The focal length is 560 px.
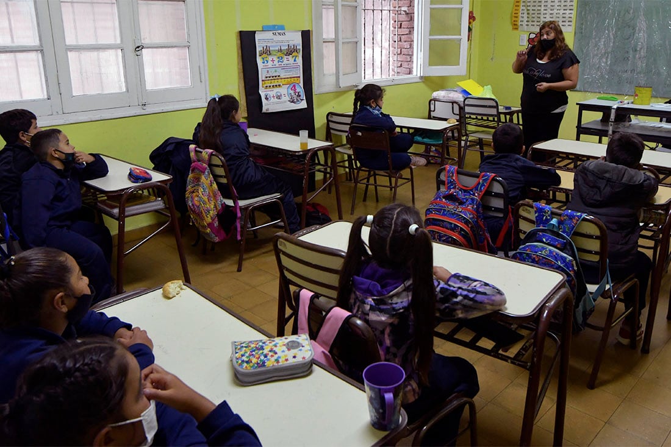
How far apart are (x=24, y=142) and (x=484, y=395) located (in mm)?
2567

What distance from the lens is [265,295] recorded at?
318 centimetres

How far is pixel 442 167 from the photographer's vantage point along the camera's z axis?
107 inches

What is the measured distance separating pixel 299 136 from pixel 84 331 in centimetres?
317

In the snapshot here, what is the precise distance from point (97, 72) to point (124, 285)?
56.5 inches

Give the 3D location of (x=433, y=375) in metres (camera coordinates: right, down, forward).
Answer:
(0.28, 0.44, 1.60)

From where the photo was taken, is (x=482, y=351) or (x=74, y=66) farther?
(x=74, y=66)

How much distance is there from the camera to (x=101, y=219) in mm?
3342

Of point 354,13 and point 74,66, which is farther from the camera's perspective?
point 354,13

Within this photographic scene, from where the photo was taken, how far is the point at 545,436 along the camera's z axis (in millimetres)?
2010

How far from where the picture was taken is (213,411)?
41.1 inches

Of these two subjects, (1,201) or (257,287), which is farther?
(257,287)

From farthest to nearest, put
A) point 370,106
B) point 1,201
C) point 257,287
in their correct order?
point 370,106 > point 257,287 > point 1,201

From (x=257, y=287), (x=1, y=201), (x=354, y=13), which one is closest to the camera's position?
(x=1, y=201)

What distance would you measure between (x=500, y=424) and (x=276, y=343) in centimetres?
117

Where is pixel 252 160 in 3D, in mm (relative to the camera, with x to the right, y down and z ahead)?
(-534, -405, 3592)

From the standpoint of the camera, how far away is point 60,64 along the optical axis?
3.46 meters

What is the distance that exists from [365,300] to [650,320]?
1.74 metres

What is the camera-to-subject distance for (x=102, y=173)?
3.04 meters

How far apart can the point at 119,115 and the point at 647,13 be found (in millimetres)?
5205

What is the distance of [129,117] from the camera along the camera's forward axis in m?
3.82

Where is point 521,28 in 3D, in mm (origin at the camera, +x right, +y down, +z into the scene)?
(2210, -2326, 6660)

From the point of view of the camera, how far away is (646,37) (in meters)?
5.76
